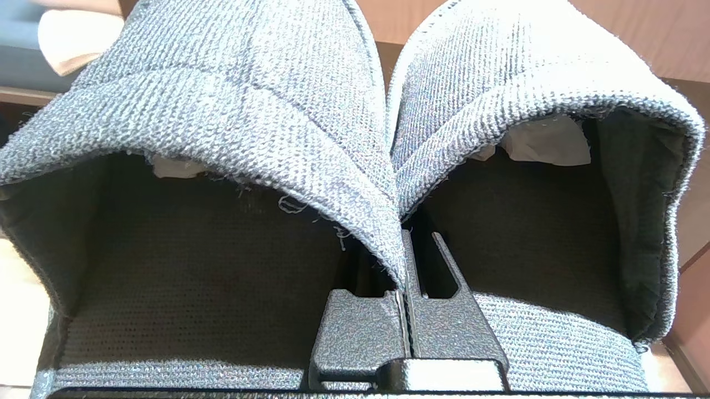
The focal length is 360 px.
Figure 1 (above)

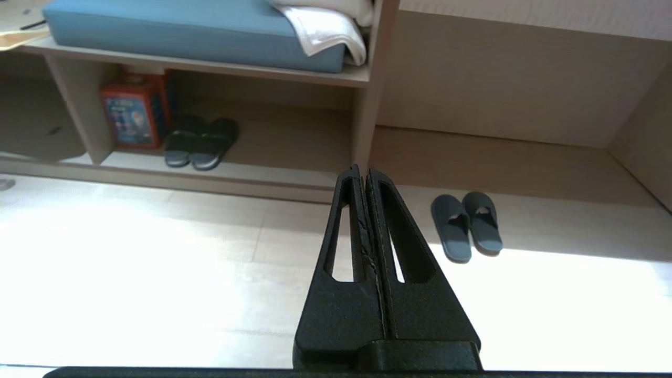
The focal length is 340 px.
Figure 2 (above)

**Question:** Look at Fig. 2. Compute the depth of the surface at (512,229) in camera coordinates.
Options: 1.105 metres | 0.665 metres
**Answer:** 1.105 metres

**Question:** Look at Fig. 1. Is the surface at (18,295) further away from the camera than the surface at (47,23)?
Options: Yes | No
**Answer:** Yes

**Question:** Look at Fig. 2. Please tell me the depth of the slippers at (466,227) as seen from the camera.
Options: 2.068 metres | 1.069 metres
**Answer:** 1.069 metres

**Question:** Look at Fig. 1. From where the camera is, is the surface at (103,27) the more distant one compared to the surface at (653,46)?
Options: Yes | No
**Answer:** Yes

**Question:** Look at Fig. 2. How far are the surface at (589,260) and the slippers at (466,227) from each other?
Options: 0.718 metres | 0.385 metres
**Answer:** 0.385 metres

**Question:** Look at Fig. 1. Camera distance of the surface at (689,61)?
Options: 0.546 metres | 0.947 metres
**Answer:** 0.546 metres

